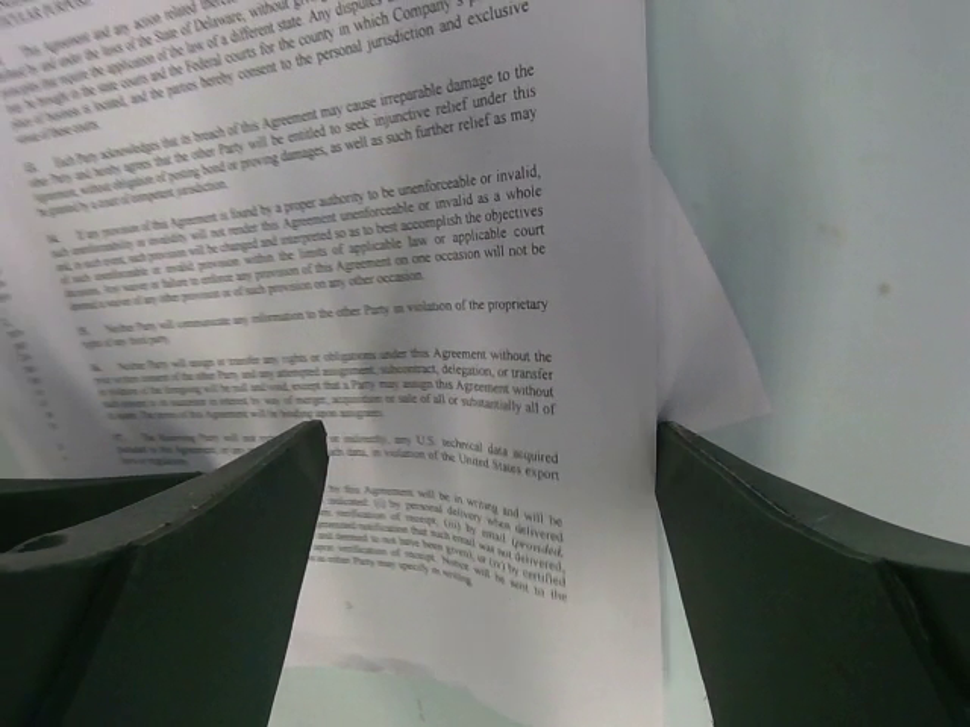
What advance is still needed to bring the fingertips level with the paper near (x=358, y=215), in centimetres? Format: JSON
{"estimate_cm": 5}

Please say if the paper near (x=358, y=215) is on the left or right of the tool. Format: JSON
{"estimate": "left"}

